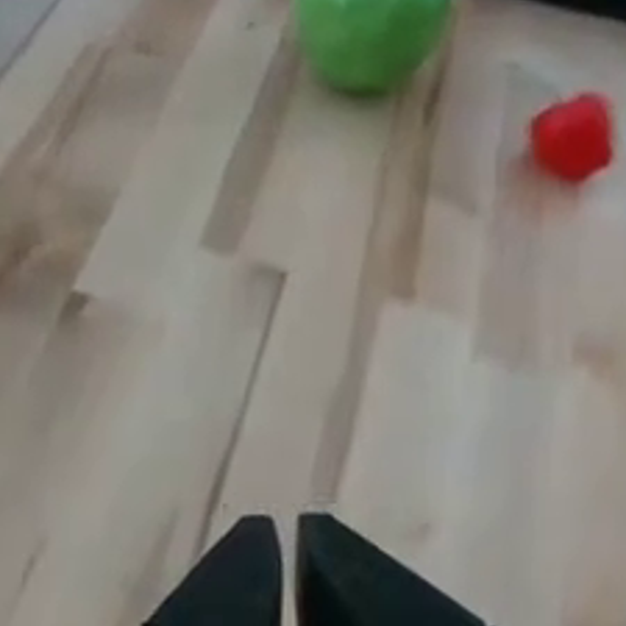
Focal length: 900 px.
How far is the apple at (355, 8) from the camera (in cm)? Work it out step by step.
Actual span ≈ 7.6 cm
Edges: (296, 8), (446, 8)
Span in the image = 446 − 296 = 150 px
Depth = focal length × actual span / span in the image = 900 × 7.6 / 150 = 45.6 cm
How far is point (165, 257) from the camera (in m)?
0.407
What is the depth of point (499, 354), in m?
0.392
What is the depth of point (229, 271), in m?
0.406
